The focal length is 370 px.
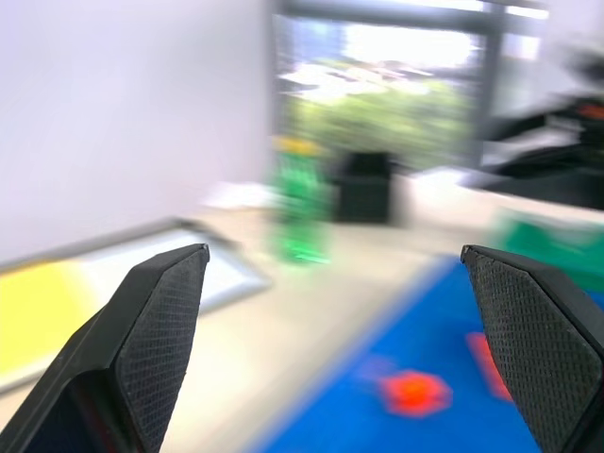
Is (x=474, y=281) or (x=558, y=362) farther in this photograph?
(x=474, y=281)

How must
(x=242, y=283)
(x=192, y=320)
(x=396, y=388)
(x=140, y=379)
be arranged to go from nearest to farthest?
1. (x=140, y=379)
2. (x=192, y=320)
3. (x=396, y=388)
4. (x=242, y=283)

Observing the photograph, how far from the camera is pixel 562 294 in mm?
69

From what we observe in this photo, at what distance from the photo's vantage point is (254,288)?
436mm

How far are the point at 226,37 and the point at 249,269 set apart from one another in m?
0.569

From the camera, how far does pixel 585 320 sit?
0.064 m

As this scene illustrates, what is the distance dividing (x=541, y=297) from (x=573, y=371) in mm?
14

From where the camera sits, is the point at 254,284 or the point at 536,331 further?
the point at 254,284

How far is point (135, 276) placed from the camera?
2.95 inches

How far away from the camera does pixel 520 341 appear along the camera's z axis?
0.247 ft

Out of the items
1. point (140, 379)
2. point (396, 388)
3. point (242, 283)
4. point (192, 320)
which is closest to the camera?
point (140, 379)

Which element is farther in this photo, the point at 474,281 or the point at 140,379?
the point at 474,281

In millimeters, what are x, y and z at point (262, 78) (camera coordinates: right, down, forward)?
(-93, -362, 886)

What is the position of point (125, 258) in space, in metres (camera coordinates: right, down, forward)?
(-0.230, 0.036, 0.485)

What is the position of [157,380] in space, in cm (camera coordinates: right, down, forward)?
(-2.7, 2.8, 6.9)

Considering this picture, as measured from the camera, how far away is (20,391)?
11.78 inches

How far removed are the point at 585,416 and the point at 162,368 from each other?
2.86 inches

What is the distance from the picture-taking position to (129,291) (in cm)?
7.1

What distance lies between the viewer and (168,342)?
0.074m

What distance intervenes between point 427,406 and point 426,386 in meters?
0.013

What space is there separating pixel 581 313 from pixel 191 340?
0.258 feet

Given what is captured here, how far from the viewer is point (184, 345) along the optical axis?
0.270 ft
